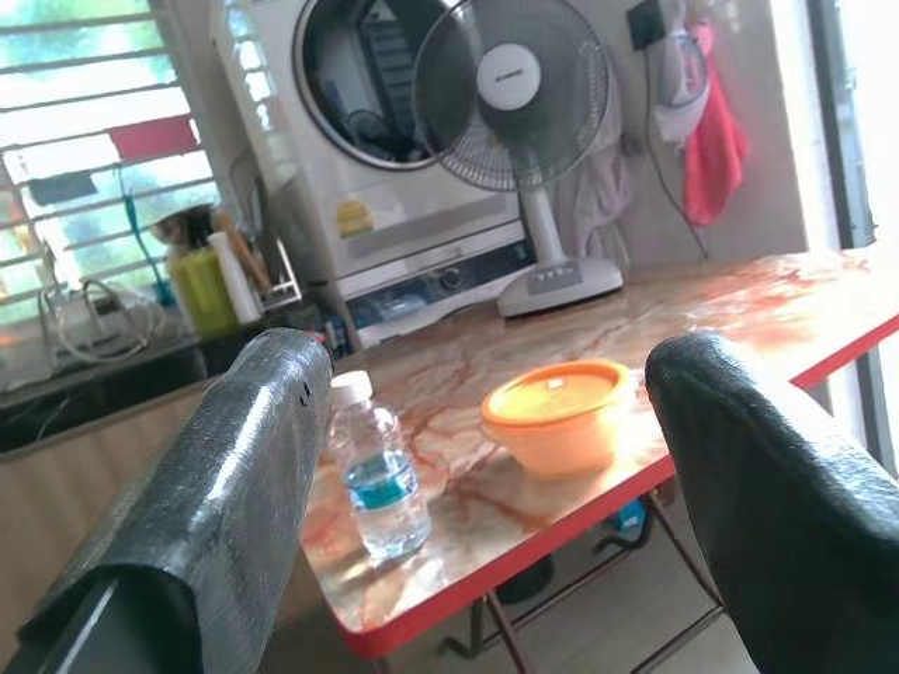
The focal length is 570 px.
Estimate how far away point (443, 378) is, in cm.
83.1
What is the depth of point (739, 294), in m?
0.812
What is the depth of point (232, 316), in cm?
146.1
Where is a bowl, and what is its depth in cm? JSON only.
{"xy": [558, 417], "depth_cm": 42.8}
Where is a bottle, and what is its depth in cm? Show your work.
Position in the image: (379, 471)
Opposite edges: (343, 373), (406, 555)
Span in pixels = √((406 − 343)² + (555 − 373)²) = 193 px
Real span ≈ 14.4 cm
Depth = focal length × real span ÷ span in pixels = 570 × 14.4 ÷ 193 = 42.5 cm
